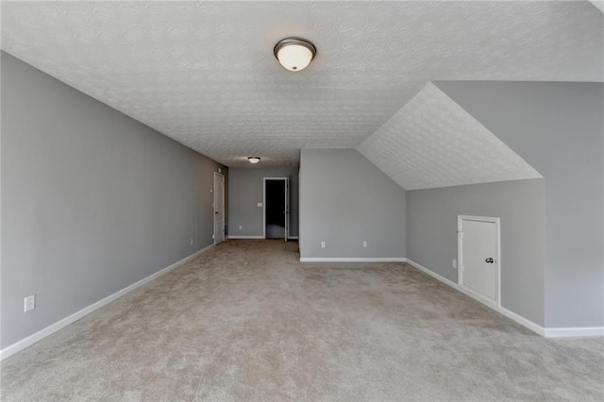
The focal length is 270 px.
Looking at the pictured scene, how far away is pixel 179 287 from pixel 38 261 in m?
1.63

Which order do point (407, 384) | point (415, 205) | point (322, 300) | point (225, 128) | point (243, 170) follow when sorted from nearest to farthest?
1. point (407, 384)
2. point (322, 300)
3. point (225, 128)
4. point (415, 205)
5. point (243, 170)

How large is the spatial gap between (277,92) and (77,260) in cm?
261

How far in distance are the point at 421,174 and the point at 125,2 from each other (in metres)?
3.97

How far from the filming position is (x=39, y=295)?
2.27 m

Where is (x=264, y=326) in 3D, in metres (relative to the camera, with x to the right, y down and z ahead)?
(-0.35, 1.18, 2.52)

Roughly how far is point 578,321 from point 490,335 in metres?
0.81

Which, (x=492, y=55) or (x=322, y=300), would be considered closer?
(x=492, y=55)

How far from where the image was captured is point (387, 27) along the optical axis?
1724mm

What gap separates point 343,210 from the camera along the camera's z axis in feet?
17.4

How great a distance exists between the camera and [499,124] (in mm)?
2471

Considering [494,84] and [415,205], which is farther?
[415,205]

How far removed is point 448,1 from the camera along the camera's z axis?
59.2 inches

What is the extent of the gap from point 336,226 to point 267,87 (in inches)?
130

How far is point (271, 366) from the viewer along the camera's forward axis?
75.7 inches

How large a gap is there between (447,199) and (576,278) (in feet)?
5.51

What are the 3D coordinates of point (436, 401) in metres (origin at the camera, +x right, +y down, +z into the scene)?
(0.80, 1.19, 1.60)

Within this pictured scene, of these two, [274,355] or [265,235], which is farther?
[265,235]

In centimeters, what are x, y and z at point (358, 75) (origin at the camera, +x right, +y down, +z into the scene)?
(49, -109, 235)

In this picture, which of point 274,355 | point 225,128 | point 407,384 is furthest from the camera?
point 225,128

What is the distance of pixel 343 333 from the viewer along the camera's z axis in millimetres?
2416

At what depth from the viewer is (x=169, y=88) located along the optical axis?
2.62 metres

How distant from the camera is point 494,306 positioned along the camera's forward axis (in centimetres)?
293
